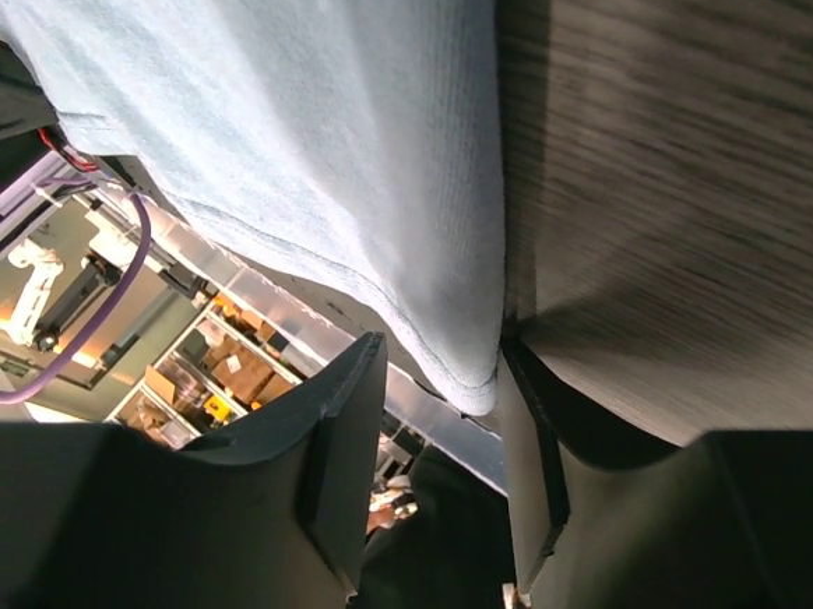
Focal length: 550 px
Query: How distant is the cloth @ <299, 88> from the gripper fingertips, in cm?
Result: 8.1 cm
